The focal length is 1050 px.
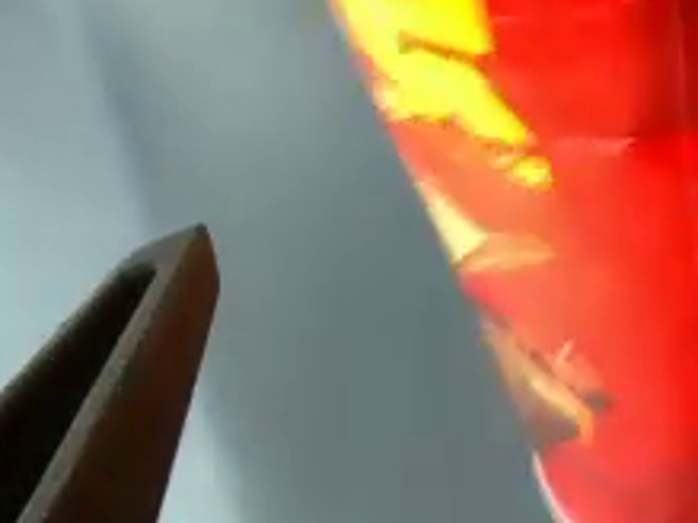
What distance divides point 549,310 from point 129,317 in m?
0.042

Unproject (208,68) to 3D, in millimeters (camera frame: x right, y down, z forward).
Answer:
(-38, -54, 311)

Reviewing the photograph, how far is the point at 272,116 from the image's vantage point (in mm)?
290

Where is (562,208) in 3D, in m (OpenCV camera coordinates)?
(0.019, -0.005, 0.094)

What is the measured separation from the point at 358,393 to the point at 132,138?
0.113 m

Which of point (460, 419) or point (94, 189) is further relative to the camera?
point (94, 189)

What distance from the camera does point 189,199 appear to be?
28.1 centimetres

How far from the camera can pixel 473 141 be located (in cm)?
9.3

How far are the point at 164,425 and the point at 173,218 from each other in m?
0.172

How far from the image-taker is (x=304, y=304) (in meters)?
0.248

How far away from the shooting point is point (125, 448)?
0.333 ft

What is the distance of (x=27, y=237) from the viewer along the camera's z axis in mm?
291

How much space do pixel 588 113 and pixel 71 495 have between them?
5.2 centimetres

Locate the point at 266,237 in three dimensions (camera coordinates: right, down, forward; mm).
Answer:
(-19, -6, 263)

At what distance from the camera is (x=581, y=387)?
11.9 centimetres

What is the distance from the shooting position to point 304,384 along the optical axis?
23.4cm

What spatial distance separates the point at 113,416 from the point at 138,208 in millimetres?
190

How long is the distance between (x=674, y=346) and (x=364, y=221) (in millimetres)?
154

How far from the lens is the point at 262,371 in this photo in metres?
0.240
